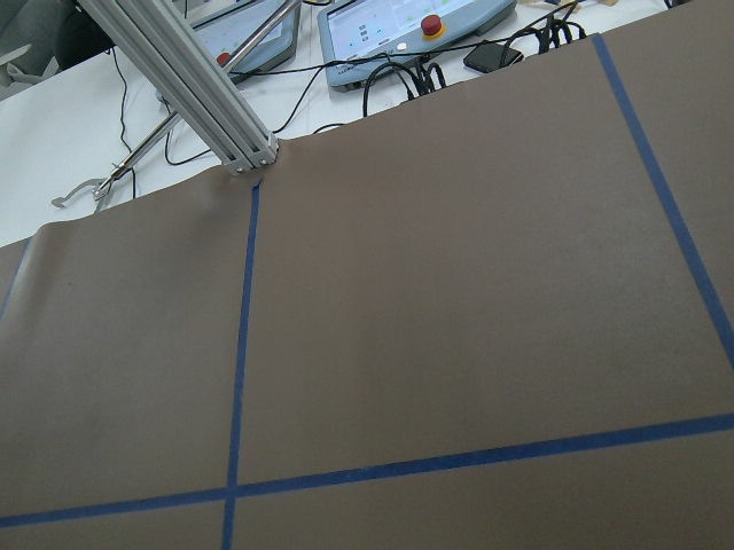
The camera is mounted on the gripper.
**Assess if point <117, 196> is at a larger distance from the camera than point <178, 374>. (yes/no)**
Yes.

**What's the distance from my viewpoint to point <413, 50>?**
76.4 centimeters.

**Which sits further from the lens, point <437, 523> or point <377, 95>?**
Point <377, 95>.

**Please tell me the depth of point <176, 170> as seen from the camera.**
90.7 centimeters.

